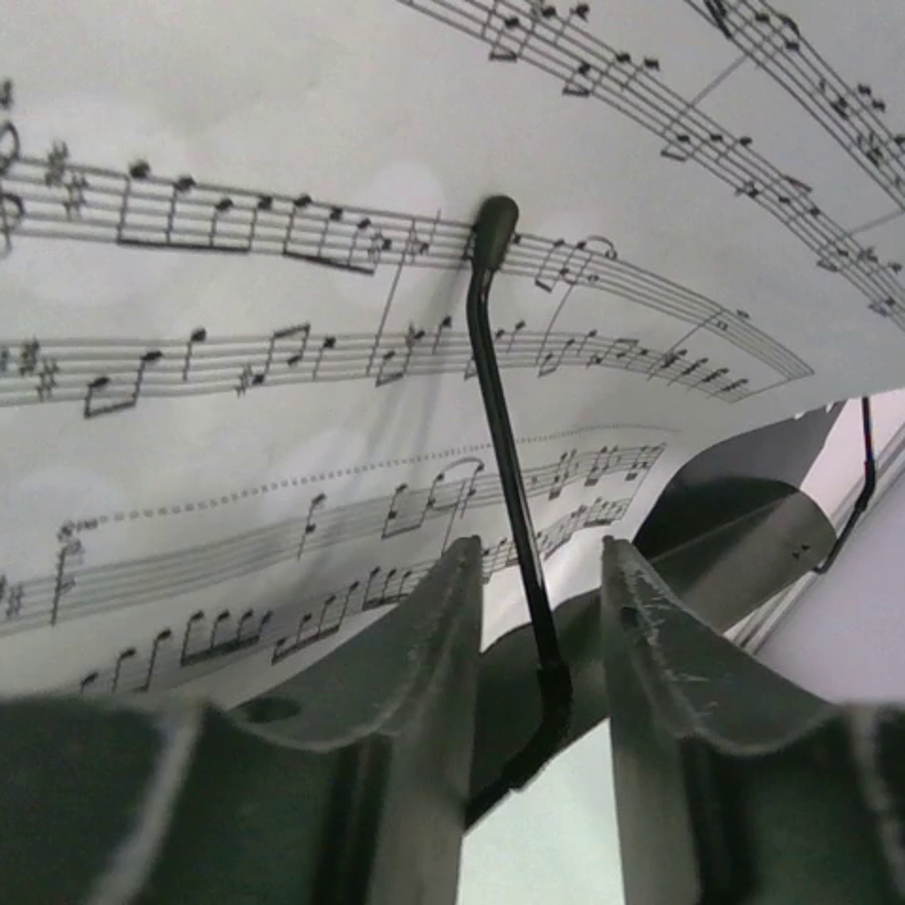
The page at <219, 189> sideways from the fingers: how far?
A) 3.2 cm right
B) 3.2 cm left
B
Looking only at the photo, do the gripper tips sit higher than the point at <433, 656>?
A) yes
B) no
A
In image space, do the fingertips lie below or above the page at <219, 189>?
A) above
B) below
B
